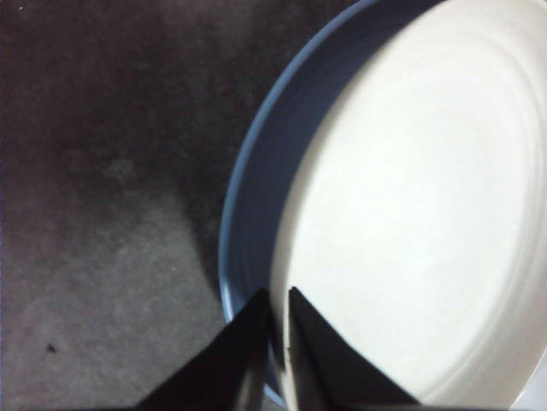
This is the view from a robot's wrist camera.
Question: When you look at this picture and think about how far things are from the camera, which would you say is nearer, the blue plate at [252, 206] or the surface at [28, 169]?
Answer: surface at [28, 169]

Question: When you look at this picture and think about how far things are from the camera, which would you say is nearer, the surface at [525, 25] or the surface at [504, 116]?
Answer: surface at [525, 25]

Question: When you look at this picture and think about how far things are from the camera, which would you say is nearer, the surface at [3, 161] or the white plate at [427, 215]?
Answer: surface at [3, 161]

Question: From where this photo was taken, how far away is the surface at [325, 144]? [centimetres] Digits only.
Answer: 13.5

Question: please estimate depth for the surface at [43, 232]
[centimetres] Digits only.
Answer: 13.2

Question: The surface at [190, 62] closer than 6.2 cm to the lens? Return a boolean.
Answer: false

